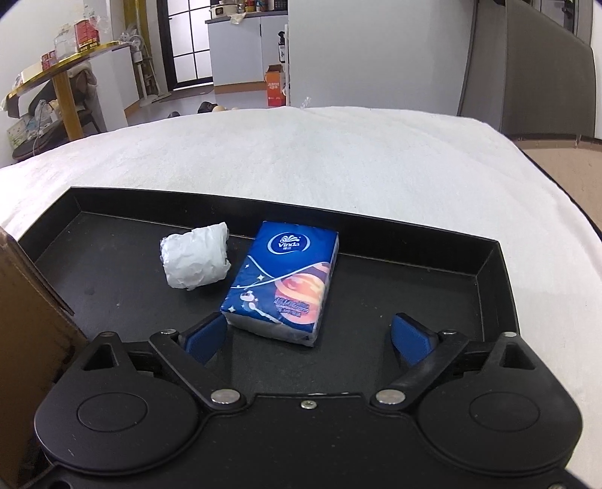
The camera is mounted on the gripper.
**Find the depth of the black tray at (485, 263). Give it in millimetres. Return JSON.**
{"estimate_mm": 159}

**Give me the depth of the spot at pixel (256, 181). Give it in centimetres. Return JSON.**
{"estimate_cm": 28.1}

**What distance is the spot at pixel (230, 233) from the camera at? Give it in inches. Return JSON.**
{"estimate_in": 7.9}

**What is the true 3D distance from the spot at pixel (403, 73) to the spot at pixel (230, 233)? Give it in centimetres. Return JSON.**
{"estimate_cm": 134.4}

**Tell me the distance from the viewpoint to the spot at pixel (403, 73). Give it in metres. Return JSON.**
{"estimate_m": 1.113}

